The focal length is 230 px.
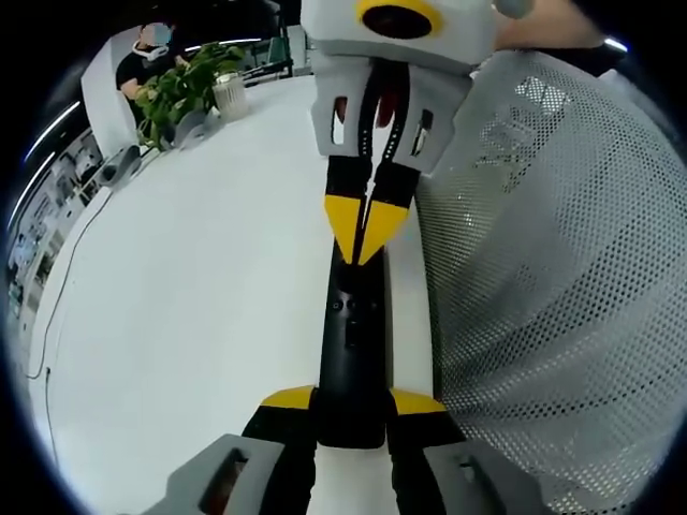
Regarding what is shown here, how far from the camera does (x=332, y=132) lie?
4.09 inches

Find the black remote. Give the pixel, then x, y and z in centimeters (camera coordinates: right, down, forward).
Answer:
(352, 359), at (-0.2, 4.7, 12.5)

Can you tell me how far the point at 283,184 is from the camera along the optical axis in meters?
0.237

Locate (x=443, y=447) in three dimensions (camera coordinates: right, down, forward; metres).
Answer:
(0.028, 0.054, 0.053)

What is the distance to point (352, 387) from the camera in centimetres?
11.7

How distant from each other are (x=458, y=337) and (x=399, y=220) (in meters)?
0.092

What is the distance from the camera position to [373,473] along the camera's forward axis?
96mm

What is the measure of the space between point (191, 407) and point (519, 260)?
0.797 feet

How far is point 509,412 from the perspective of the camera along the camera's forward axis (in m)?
0.092

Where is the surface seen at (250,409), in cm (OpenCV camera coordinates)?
(-6.7, 8.3, 11.6)

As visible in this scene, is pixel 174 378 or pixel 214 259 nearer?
pixel 174 378

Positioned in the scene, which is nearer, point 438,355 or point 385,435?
point 385,435

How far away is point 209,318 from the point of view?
14.9 cm

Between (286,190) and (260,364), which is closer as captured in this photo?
(260,364)

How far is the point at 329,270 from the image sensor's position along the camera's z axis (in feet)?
0.565

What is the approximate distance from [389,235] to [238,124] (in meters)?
0.530

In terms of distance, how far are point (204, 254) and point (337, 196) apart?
0.493 feet

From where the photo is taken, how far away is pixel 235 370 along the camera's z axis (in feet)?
0.423
